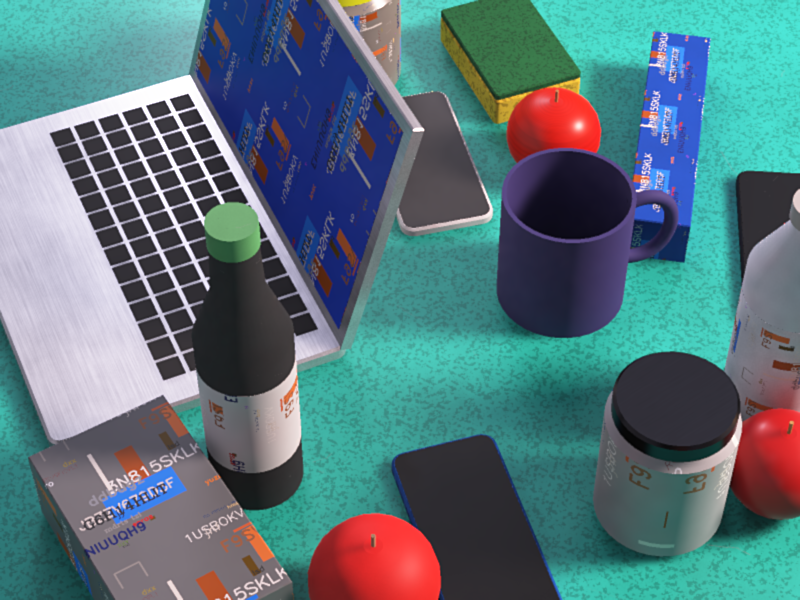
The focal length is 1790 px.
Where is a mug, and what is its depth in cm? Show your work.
Location: (567, 270)
Edge pixels: (518, 324), (614, 163)
Apparent size = sqrt((614 - 518)**2 + (324 - 163)**2) = 187 px
Actual size ~ 12.9 cm
Distance = focal length * actual size / apparent size = 1790 * 12.9 / 187 = 123.5 cm
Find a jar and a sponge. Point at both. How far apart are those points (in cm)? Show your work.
Jar: at (667, 453), depth ~ 102.9 cm
Sponge: at (506, 52), depth ~ 138.0 cm
Difference across the image ~ 28.9 cm
Depth difference = 138.0 - 102.9 = 35.1 cm
Total distance = sqrt(difference across the image**2 + depth difference**2) = sqrt(28.9**2 + 35.1**2) = 45.5 cm
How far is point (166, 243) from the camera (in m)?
1.269
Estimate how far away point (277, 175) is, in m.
1.265
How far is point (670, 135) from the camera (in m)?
1.307
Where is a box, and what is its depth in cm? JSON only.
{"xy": [670, 136], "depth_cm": 130.6}
